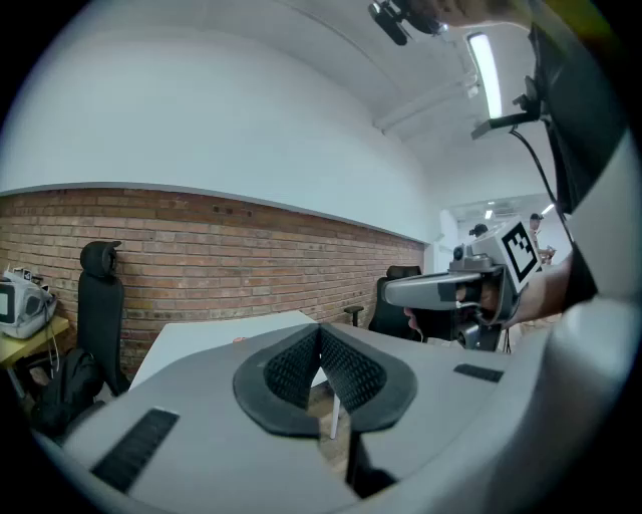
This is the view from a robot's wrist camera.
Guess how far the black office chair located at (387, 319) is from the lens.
127.2 centimeters
